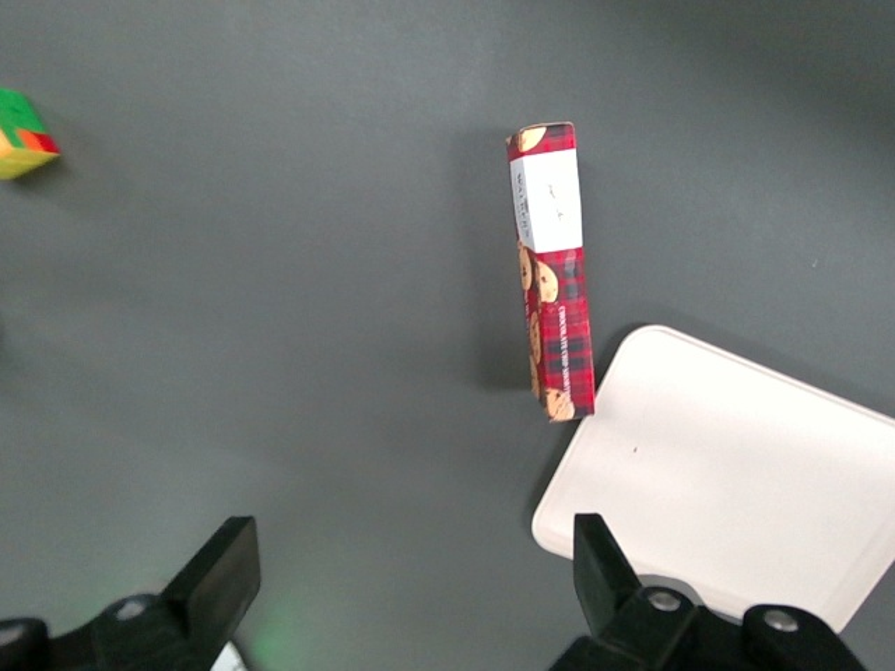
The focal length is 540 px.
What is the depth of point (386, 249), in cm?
50.9
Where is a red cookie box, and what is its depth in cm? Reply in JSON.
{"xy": [546, 182], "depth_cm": 40.9}
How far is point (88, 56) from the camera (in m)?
0.466
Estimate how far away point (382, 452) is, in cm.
56.8
